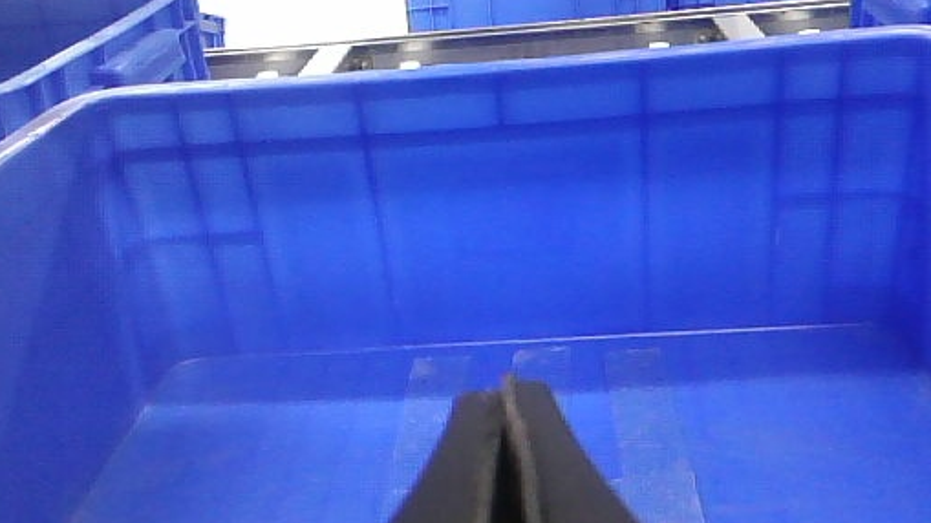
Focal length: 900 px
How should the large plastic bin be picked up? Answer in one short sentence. Hold it firmly by the rim on opposite sides and keep it level as you lift.
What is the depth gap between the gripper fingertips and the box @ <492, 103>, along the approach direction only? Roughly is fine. 13in.
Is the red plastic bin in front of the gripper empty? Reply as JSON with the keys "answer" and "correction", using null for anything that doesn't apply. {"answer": "The part of the bin in view looks empty.", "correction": "The bin is blue, not red."}
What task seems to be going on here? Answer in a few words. Probably moving items into or out of bins.
